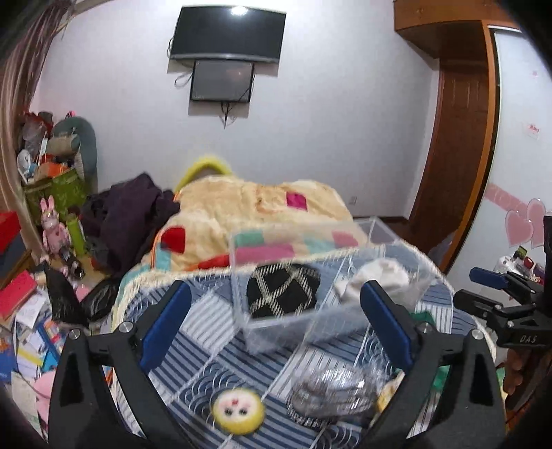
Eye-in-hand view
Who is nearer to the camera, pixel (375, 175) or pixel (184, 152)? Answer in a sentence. Pixel (184, 152) sits closer.
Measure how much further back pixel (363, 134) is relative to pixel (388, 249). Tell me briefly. By about 129 cm.
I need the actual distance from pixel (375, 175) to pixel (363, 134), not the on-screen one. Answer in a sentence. That's roughly 43 cm.
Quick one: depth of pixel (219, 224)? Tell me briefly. Estimated at 66 cm.
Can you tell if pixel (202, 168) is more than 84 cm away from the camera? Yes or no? yes
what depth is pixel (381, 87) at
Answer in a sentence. Pixel (381, 87) sits about 141 cm away.
